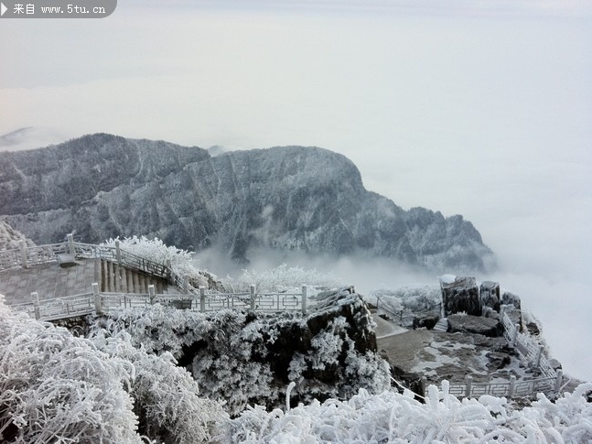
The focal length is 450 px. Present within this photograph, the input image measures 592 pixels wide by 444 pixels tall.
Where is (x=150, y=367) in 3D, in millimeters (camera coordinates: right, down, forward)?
(-2547, 2547, 7919)

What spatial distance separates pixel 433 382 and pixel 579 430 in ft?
36.7

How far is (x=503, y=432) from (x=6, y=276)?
13383 mm

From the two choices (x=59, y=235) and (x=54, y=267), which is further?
(x=59, y=235)

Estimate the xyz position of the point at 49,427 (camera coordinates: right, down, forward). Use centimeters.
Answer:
(-288, 240, 529)

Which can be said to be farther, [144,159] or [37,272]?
[144,159]

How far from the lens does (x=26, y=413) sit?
5352 mm

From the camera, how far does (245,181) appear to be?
158 ft

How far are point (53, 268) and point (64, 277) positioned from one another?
2.55ft

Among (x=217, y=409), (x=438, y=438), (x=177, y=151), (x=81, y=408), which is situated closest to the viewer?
(x=438, y=438)

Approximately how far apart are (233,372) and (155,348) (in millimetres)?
2094

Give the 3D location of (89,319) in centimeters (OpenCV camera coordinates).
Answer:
(-514, 241, 1124)

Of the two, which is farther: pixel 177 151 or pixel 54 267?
pixel 177 151

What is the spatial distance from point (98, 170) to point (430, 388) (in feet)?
130

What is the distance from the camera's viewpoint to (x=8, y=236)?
22064mm

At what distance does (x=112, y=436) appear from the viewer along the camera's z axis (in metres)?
5.58

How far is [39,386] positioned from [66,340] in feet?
3.29

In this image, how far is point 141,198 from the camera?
41173 mm

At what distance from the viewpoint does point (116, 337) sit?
7770 mm

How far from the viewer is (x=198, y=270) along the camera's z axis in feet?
58.9

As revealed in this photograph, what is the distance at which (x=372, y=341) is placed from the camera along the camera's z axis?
12.7 metres

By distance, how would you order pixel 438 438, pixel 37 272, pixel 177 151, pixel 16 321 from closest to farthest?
pixel 438 438 < pixel 16 321 < pixel 37 272 < pixel 177 151

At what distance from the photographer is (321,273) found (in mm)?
26845
